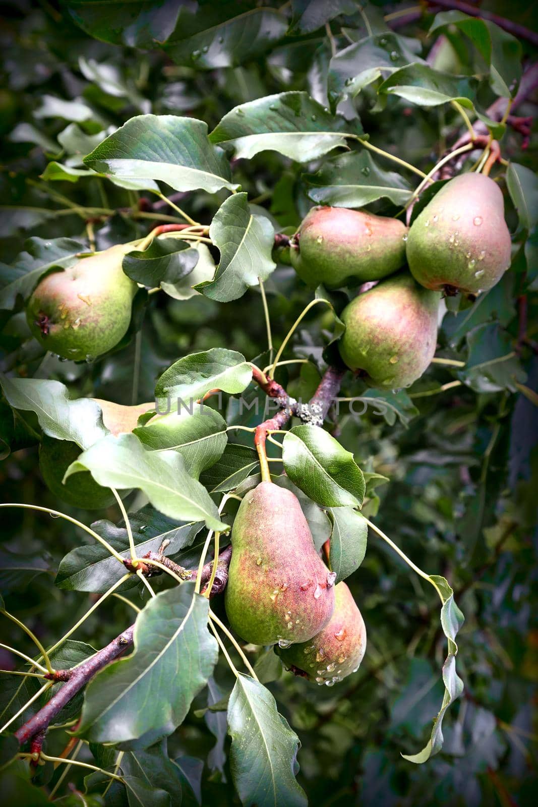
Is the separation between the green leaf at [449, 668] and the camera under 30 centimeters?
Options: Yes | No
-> No
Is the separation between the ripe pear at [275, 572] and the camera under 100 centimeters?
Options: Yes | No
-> Yes
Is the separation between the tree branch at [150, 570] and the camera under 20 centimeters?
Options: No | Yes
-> No
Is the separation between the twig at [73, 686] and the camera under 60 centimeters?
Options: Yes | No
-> Yes
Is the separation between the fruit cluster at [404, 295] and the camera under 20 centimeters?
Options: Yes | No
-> No
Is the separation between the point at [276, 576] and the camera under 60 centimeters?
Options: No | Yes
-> Yes
